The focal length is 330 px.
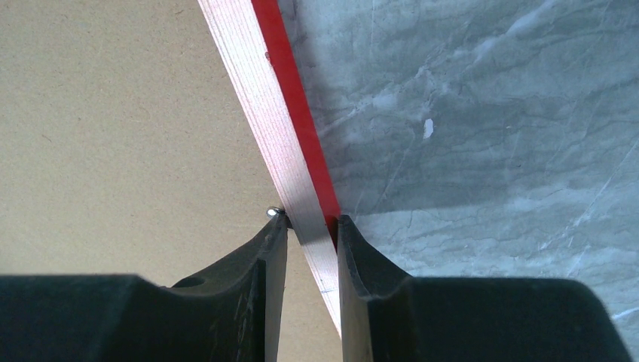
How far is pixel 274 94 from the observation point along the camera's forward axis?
0.12 m

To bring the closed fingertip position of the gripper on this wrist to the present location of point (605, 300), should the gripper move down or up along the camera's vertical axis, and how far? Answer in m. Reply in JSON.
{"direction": "down", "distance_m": 0.041}

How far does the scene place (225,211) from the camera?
17.0cm

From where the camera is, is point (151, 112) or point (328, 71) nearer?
point (328, 71)

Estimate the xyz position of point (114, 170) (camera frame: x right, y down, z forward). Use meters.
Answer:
(-0.109, -0.005, 0.168)

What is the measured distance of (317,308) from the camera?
0.692 ft

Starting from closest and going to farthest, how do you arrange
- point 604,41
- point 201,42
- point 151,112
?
point 604,41 → point 201,42 → point 151,112

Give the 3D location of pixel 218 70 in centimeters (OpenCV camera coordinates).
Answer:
(-4.0, -4.1, 12.3)

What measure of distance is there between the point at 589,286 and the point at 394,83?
13.9 centimetres

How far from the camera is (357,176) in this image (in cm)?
14.2

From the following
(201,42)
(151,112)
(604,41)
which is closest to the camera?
(604,41)

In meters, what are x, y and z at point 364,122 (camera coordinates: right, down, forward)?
(0.015, -0.022, 0.126)

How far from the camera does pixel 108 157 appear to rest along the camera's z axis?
0.16 m

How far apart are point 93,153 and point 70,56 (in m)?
0.05

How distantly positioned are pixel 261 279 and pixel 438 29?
0.09 m

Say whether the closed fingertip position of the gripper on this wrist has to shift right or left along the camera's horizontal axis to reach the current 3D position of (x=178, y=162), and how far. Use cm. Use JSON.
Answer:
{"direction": "left", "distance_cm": 6.4}

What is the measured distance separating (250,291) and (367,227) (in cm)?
9.6

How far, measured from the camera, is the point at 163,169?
161mm

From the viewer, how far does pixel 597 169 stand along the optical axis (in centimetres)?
12.0

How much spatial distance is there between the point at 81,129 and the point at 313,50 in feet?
0.40

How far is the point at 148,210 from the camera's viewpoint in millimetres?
182

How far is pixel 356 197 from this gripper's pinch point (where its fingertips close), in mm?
22

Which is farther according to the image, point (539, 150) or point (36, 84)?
point (36, 84)

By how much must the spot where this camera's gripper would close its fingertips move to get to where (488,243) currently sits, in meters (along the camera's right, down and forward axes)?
(0.082, 0.011, 0.002)

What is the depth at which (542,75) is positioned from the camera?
0.10m

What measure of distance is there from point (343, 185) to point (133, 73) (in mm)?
98

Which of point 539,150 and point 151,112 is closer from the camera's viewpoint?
point 539,150
